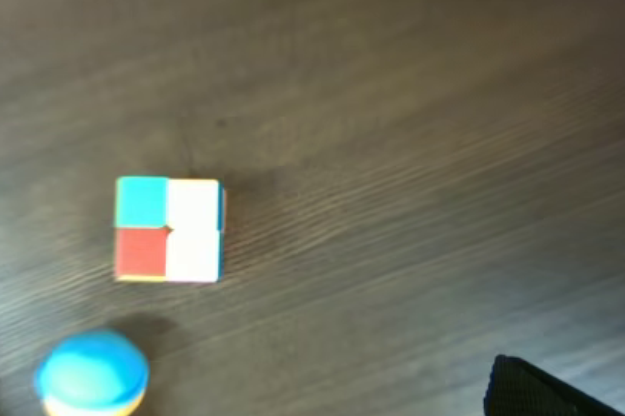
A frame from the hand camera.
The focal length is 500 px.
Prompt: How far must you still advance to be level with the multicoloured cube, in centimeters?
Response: 14.6cm

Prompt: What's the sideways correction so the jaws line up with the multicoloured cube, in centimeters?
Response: 3.8cm to the left

